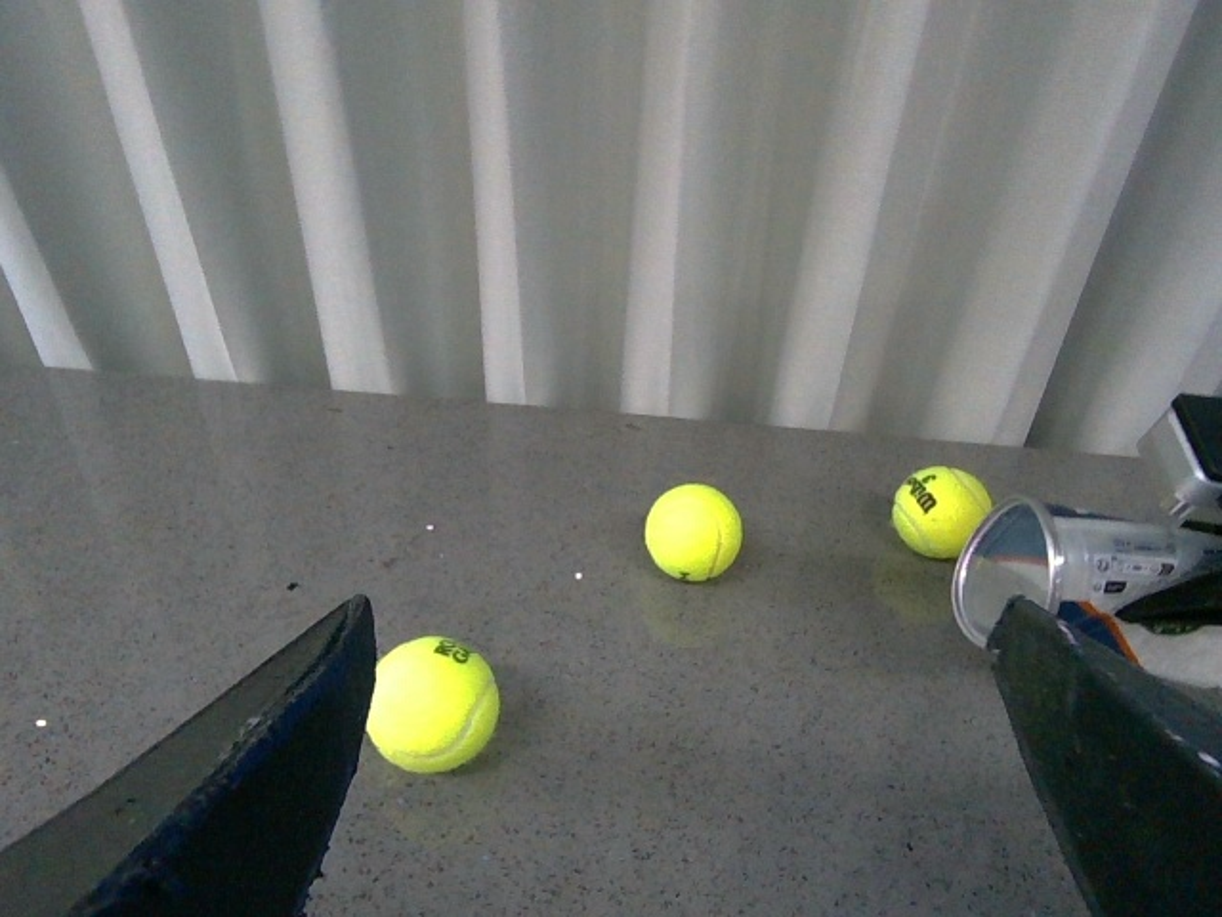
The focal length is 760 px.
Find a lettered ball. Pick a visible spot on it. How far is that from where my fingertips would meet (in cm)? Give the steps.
Where the fingertips would meet: at (677, 630), depth ≈ 10.2 cm
Lettered ball: at (940, 507), depth ≈ 53.6 cm
Ahead = object depth - fingertip depth = 53.6 - 10.2 = 43.4 cm
Right of the fingertips ≈ 22.4 cm
Down from the fingertips ≈ 0.5 cm
Straight-line distance = √(ahead² + right² + down²) = √(43.4² + 22.4² + 0.5²) = 48.8 cm
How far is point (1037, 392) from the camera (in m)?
0.69
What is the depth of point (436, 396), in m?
0.77
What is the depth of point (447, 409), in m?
0.73
